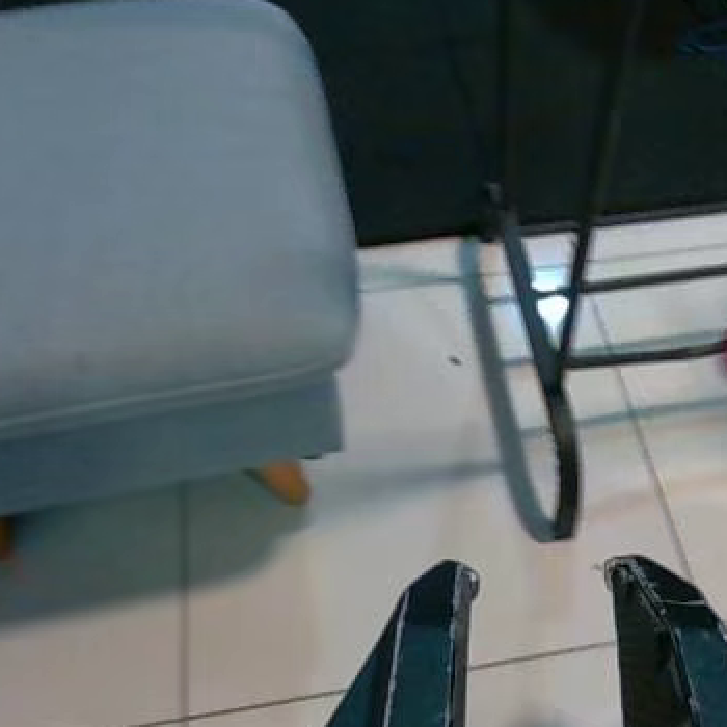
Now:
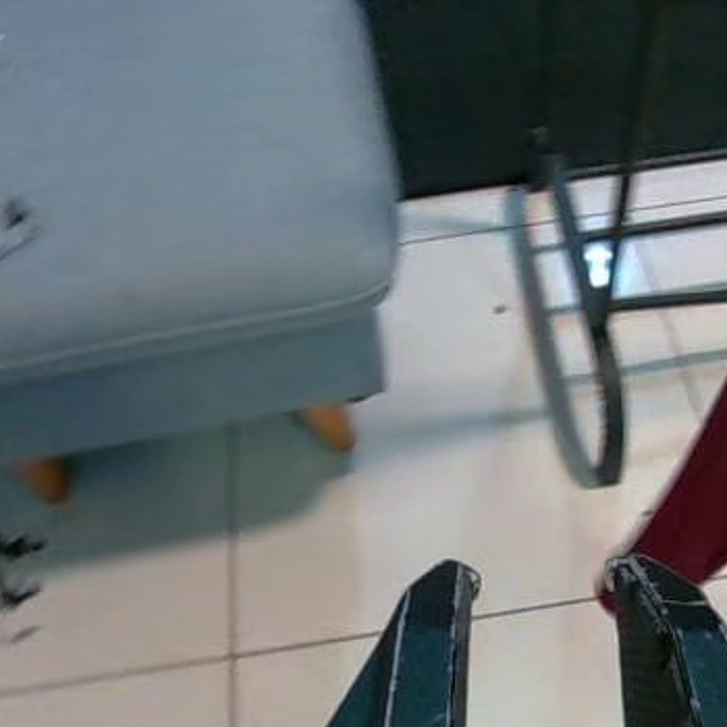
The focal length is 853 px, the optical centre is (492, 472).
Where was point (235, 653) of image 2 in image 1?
[188, 714]
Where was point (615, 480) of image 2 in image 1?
[570, 534]
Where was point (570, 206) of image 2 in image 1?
[524, 260]
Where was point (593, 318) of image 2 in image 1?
[545, 372]
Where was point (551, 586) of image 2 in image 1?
[510, 640]
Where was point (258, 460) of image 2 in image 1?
[211, 513]
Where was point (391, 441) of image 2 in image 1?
[345, 495]
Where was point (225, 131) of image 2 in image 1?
[183, 194]
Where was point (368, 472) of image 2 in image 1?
[323, 527]
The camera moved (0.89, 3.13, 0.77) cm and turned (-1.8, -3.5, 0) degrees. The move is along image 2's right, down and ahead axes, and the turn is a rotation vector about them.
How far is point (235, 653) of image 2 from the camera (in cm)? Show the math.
In image 1: (188, 714)
Lens distortion: small
Without the rotation = (188, 714) rotated by (1.8, 3.5, 0) degrees = (248, 681)
Parallax in y = 681 − 653 = 28 px
Pixels from centre = 681 − 472 = 209 px
Depth = (focal length × move down − pixels from centre × move ahead) / parallax = (853 × 3.13 − 209 × 0.77) / 28 = (2669.89 − 160.93) / 28 = 2508.96 / 28 = 89.6 cm
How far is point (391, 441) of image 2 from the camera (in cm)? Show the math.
In image 1: (345, 495)
Lens distortion: small
Without the rotation = (345, 495) rotated by (1.8, 3.5, 0) degrees = (398, 468)
Parallax in y = 468 − 441 = 27 px
Pixels from centre = 468 − 472 = -4 px
Depth = (focal length × move down − pixels from centre × move ahead) / parallax = (853 × 3.13 − (-4) × 0.77) / 27 = (2669.89 − (-3.08)) / 27 = 2672.97 / 27 = 99.0 cm
